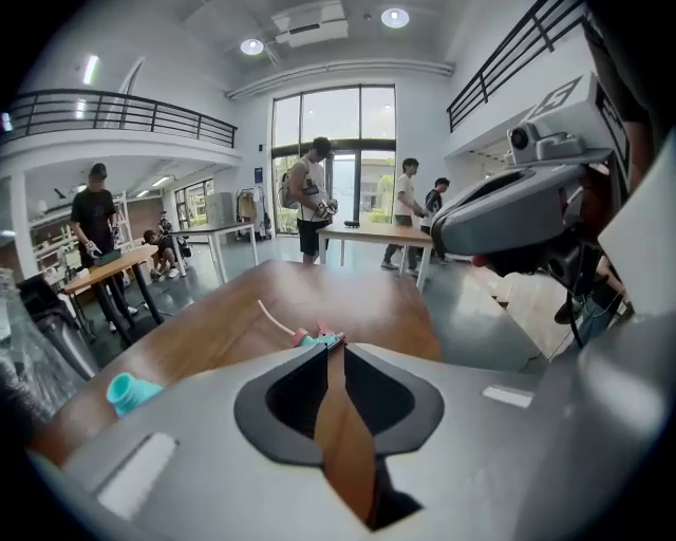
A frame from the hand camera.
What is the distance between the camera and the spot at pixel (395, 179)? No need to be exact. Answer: Looks like 3.4 m.
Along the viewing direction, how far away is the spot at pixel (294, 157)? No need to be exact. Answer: Approximately 3.8 m.
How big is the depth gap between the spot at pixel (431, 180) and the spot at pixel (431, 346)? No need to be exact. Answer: Just about 2.8 m.
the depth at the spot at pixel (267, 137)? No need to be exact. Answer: 3.4 m.
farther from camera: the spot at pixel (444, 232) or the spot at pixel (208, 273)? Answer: The spot at pixel (208, 273) sits farther back.
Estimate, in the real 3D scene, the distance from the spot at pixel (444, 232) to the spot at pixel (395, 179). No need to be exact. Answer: That's roughly 4.1 m.
